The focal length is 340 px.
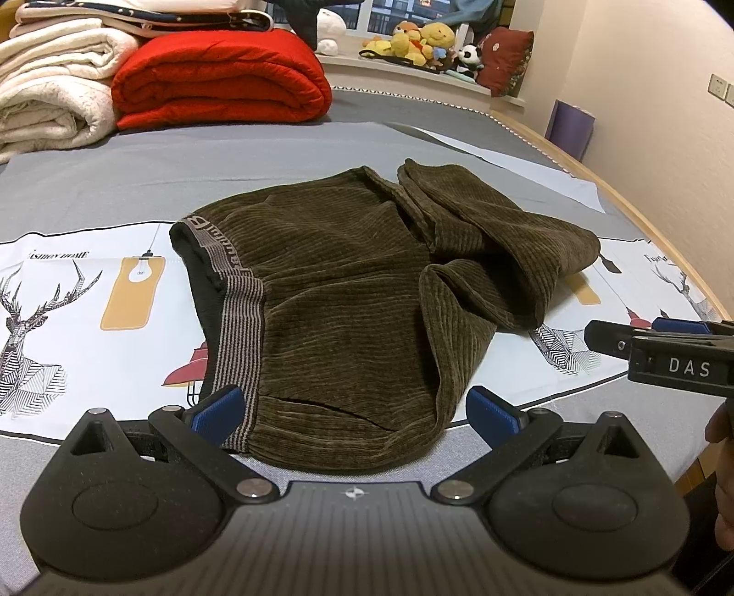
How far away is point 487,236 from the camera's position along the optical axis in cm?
41.1

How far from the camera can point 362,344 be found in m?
0.286

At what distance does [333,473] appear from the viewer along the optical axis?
0.786 feet

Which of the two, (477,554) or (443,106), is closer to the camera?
(477,554)

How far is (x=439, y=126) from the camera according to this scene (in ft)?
3.423

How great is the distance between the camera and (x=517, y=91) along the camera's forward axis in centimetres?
134.9

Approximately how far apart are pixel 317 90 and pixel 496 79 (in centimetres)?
104.3

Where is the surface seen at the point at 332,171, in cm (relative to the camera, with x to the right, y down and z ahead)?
(-5.3, -26.0, 63.2)

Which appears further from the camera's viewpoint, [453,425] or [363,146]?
[363,146]

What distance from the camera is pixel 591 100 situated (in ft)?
3.673

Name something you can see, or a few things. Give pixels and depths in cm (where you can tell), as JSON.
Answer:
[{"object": "bed", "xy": [322, 151], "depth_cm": 70.9}, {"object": "striped waistband", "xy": [238, 321]}, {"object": "pants", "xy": [348, 292], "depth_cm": 31.3}]

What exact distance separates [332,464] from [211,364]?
5.38 inches

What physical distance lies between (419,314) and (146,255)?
1.154 feet

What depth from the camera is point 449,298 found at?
1.121ft

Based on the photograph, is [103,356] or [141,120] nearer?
[103,356]

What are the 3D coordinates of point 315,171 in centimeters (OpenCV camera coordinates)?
(-8.5, -25.7, 62.3)

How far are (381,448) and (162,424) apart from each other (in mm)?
200

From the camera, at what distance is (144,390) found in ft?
0.847
